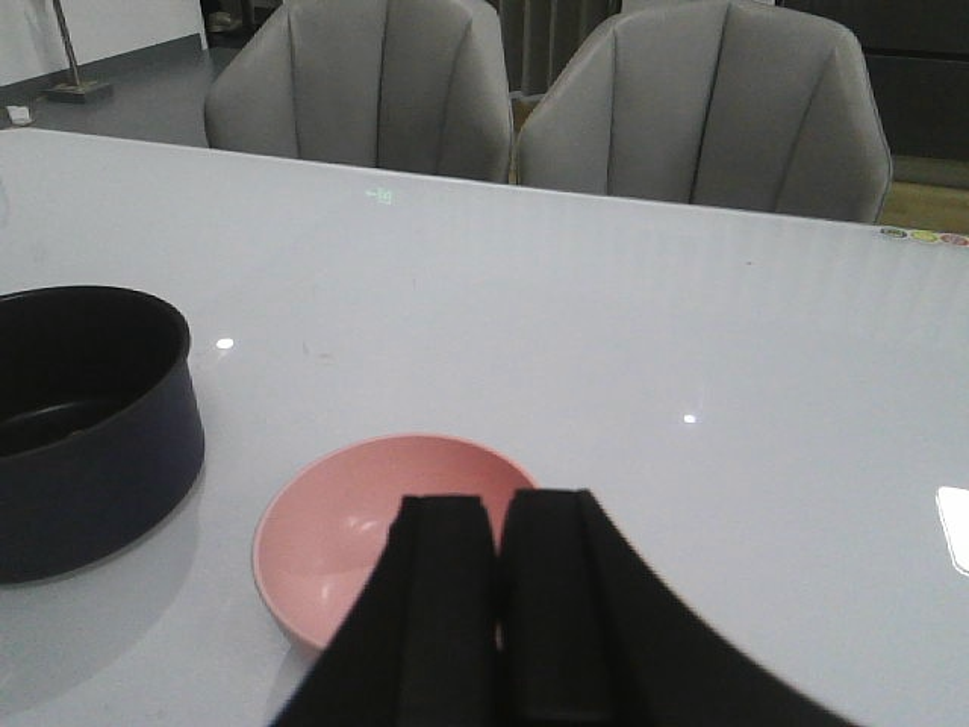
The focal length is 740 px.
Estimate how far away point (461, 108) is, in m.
1.040
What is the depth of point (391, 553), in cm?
9.9
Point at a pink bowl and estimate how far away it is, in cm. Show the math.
Pixel: (321, 533)
Endpoints: (260, 591), (486, 448)
Apparent size = √((486 − 260)² + (591 − 448)²) = 267 px
Physical size ≈ 13.0 cm
Depth = focal length × physical size / apparent size = 740 × 13.0 / 267 = 36.0 cm
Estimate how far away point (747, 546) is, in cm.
40.2
